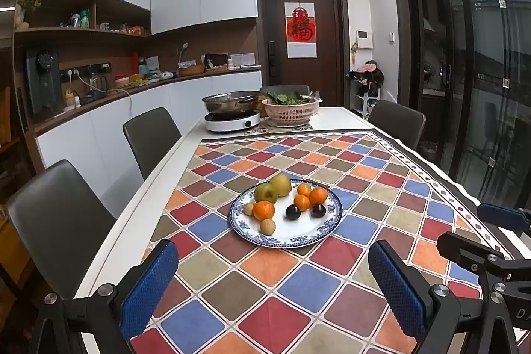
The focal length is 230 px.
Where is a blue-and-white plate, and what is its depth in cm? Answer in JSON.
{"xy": [301, 232], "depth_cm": 39.7}
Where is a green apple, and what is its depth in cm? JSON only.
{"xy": [264, 192], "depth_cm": 45.1}
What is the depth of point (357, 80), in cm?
211.5
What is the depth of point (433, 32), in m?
1.752
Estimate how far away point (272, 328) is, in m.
0.242
